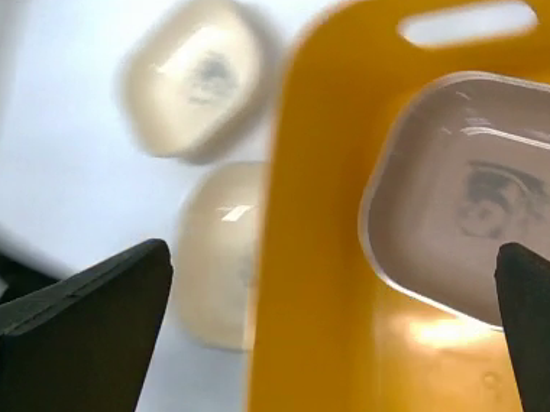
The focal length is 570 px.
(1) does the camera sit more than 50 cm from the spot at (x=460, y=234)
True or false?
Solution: false
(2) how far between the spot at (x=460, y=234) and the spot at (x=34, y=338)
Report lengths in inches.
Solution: Estimated: 11.7 in.
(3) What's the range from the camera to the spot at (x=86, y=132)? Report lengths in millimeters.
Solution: Somewhere near 632 mm.
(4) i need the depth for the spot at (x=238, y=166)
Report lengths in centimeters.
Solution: It's 46.5 cm away.
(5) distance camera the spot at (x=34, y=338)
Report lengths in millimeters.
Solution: Roughly 94 mm.
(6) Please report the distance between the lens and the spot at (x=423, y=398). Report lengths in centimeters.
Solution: Estimated at 36.6 cm.
